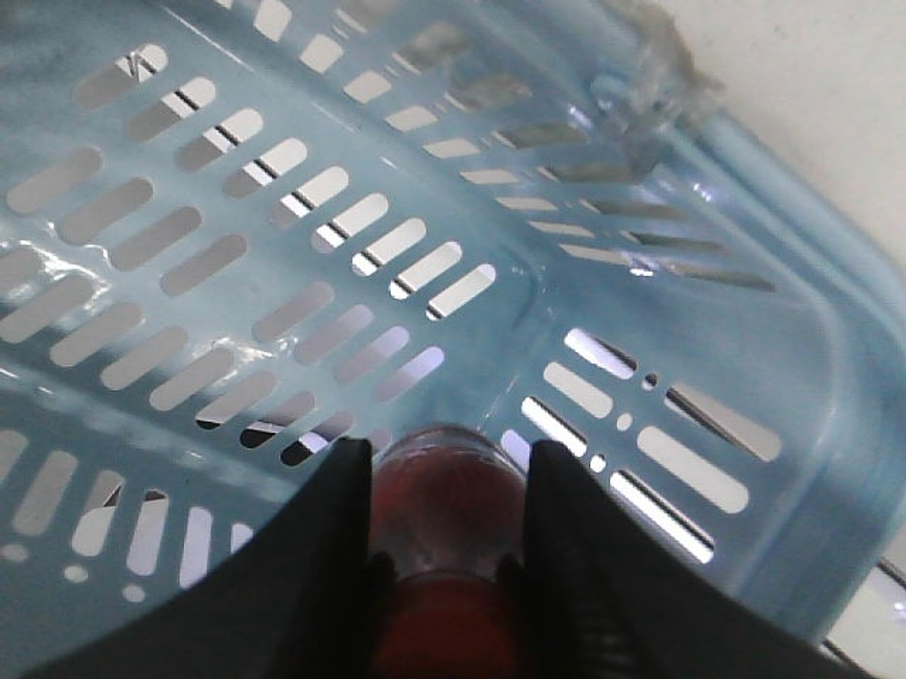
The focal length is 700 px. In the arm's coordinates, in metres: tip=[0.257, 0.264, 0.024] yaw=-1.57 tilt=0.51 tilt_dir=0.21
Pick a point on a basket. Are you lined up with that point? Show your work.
Basket: at (300, 225)
Spot straight below the gripper: (451, 491)
Gap right in the image ≈ -0.072 m
Gap up in the image ≈ 0.084 m
Image right, in the arm's axes = (cos(yaw), sin(yaw)) = (cos(-1.57), sin(-1.57)) = (0.001, -1.000)
Image up, in the arm's axes = (-sin(yaw), cos(yaw)) = (1.000, 0.001)
Move = gap right × image right + gap up × image up = -0.072 × (0.001, -1.000) + 0.084 × (1.000, 0.001) = (0.084, 0.072) m
Target = tip + move = (0.257, 0.264) + (0.084, 0.072) = (0.341, 0.336) m
Length of the move = √(0.084² + 0.072²) = 0.111 m
Lined up (within 0.02 m)? 0.111 ≥ 0.02, so no
